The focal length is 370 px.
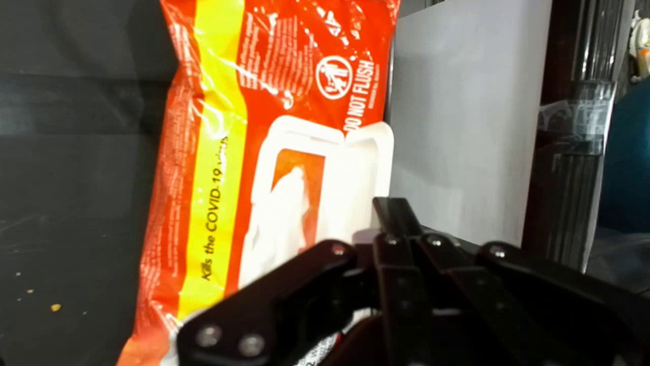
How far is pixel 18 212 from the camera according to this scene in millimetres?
201

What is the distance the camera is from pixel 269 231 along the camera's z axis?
7.96 inches

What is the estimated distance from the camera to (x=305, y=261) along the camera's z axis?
0.369 ft

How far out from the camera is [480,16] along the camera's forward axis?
0.31 m

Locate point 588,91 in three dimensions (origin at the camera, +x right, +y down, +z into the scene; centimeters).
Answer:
(14.8, -5.2, 20.9)

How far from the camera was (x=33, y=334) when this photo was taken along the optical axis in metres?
0.21

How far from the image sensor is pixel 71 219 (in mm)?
212

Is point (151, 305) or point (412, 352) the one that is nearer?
point (412, 352)

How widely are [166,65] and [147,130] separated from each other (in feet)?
0.13

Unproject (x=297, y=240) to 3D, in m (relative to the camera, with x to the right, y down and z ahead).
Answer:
(-0.016, 0.032, 0.213)

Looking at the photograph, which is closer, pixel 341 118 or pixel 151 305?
pixel 151 305

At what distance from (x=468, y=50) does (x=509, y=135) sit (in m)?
0.09

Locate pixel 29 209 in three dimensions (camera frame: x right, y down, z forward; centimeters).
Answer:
(-16.1, 1.4, 20.3)

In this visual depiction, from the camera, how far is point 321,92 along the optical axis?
0.21 m

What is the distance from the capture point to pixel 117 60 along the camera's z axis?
8.21 inches

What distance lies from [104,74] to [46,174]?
6.3 centimetres

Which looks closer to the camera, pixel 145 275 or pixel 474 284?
pixel 474 284

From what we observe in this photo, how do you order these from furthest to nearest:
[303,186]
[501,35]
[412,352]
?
[501,35]
[303,186]
[412,352]

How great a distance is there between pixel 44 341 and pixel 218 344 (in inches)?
7.97

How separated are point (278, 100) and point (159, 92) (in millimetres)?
76

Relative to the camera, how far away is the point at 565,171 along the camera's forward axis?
0.724 feet

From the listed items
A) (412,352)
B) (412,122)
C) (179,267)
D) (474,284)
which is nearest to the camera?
(412,352)
